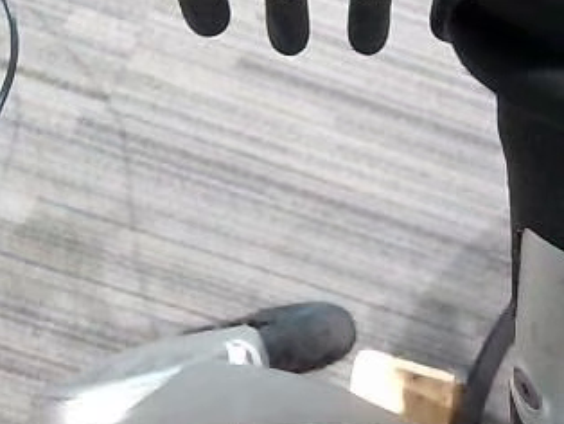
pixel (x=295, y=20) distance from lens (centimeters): 18.9
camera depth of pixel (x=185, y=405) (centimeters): 23.9
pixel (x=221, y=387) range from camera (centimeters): 25.5
